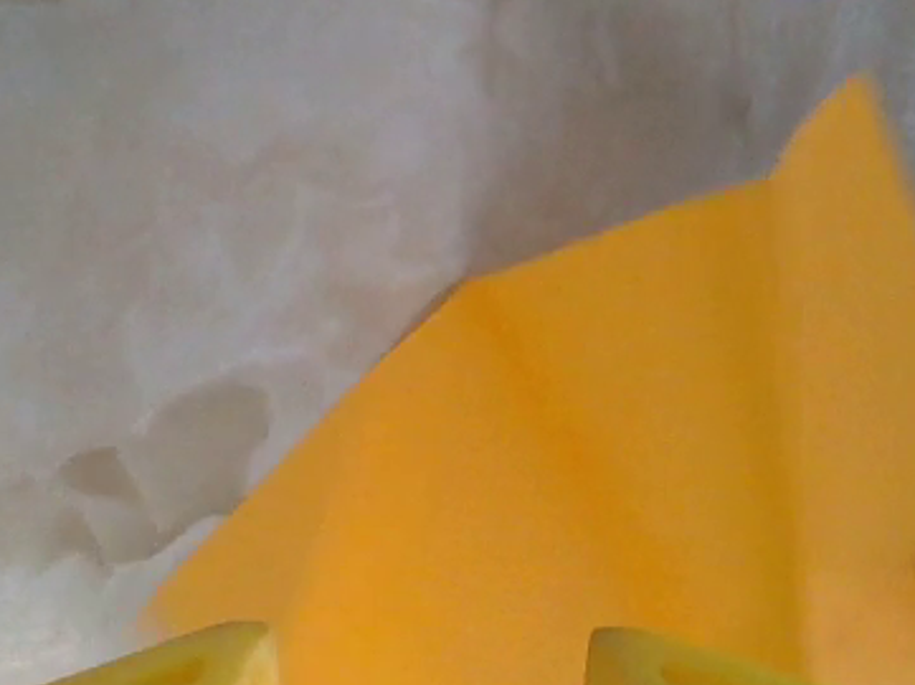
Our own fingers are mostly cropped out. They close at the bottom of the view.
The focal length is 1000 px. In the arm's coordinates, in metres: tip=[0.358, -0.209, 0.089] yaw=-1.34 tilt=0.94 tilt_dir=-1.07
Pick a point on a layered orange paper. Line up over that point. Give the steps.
Layered orange paper: at (792, 346)
Going straight down, the gripper lands at: (4, 477)
Gap right in the image ≈ 0.134 m
Gap up in the image ≈ 0.001 m
Image right, in the arm's axes = (cos(yaw), sin(yaw)) = (cos(-1.34), sin(-1.34)) = (0.229, -0.973)
Image up, in the arm's axes = (-sin(yaw), cos(yaw)) = (0.973, 0.229)
Move = gap right × image right + gap up × image up = 0.134 × (0.229, -0.973) + 0.001 × (0.973, 0.229) = (0.032, -0.130) m
New position = tip + move = (0.358, -0.209) + (0.032, -0.130) = (0.390, -0.339) m
Length of the move = √(0.032² + (-0.130)²) = 0.134 m
Lined up to begin with (within 0.02 m)? 0.134 ≥ 0.02, so no
